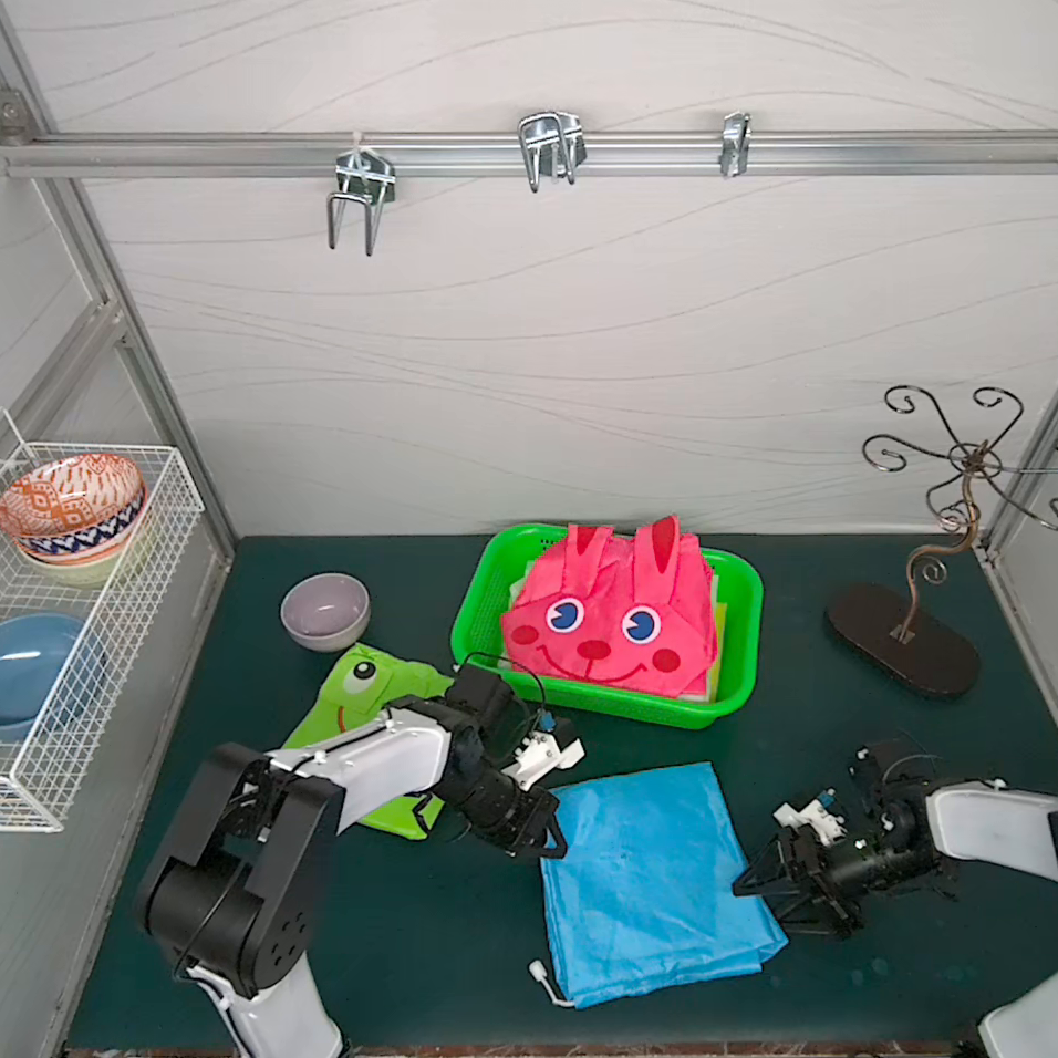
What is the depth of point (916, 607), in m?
1.055
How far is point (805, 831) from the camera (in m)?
0.829
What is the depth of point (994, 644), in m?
1.133
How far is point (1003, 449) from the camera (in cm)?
89.4
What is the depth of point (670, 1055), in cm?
79.2
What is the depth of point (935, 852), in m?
0.692
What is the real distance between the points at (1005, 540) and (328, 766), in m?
1.101
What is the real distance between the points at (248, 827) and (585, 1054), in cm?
44.5
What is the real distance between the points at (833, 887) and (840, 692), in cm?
40.0
